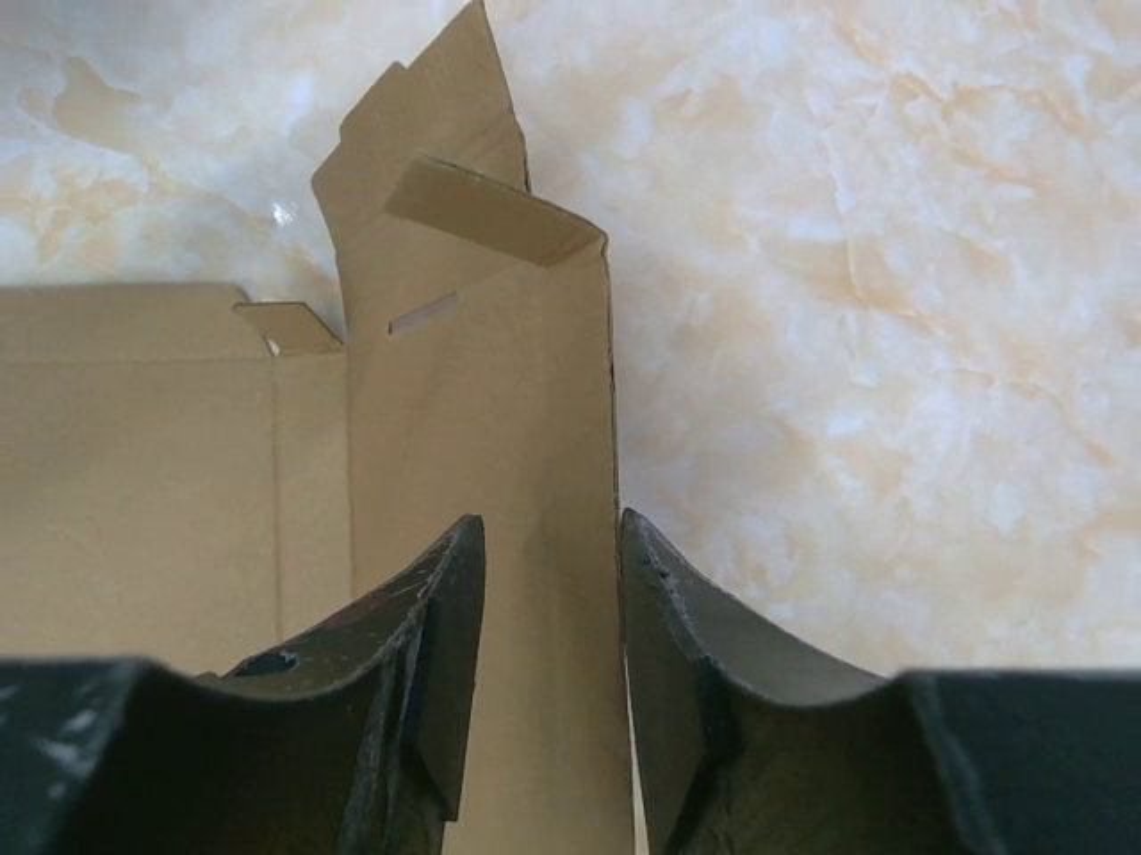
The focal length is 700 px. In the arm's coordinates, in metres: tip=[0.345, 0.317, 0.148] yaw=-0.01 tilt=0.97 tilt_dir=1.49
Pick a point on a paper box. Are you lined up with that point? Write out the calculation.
Paper box: at (223, 467)
Where the gripper would land if lowered vertically: (550, 526)
Offset right in the picture ≈ -0.115 m
Offset up in the picture ≈ 0.016 m
Picture right, in the arm's axes = (cos(yaw), sin(yaw)) = (cos(-0.01), sin(-0.01)) = (1.000, -0.010)
Picture up, in the arm's axes = (-sin(yaw), cos(yaw)) = (0.010, 1.000)
Move = offset right × picture right + offset up × picture up = -0.115 × (1.000, -0.010) + 0.016 × (0.010, 1.000) = (-0.115, 0.017) m
Target = tip + move = (0.345, 0.317) + (-0.115, 0.017) = (0.230, 0.334) m
Length of the move = √((-0.115)² + 0.017²) = 0.116 m
Lined up (within 0.02 m)? 0.116 ≥ 0.02, so no
